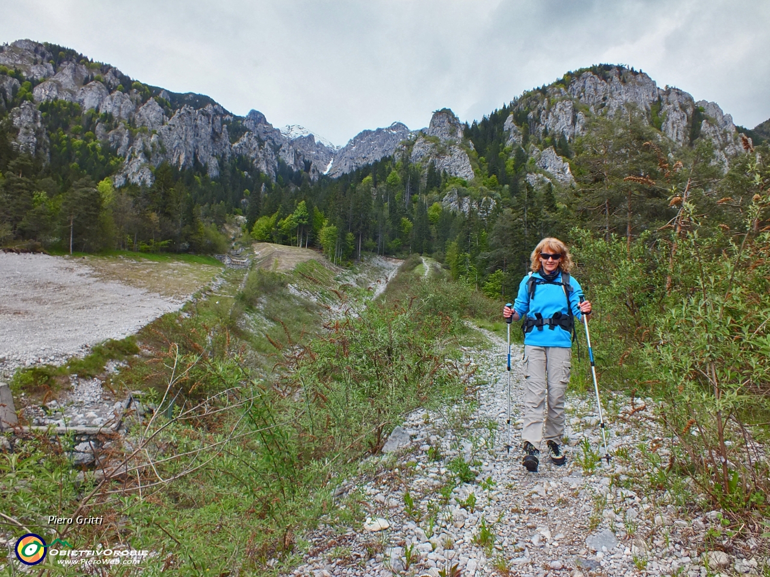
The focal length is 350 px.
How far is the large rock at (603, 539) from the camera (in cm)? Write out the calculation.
Opposite edges: (587, 546), (615, 536)
Real size ≈ 24.8 cm
Size in pixels = sqrt((615 - 587)^2 + (546 - 536)^2) = 30 px
Depth = focal length * real size / size in pixels = 350 * 24.8 / 30 = 289.3 cm
